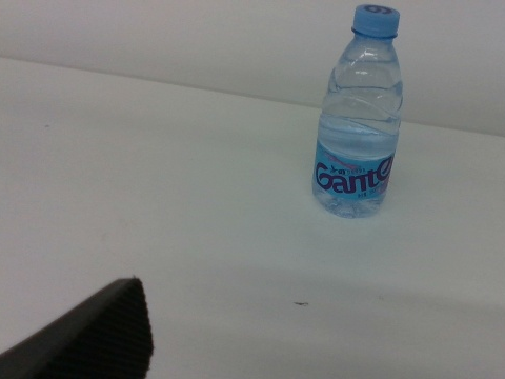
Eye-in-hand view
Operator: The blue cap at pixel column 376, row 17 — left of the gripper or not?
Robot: No.
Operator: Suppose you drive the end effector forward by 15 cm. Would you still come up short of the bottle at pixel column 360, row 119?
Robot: Yes.
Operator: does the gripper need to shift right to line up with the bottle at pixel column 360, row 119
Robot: Yes.
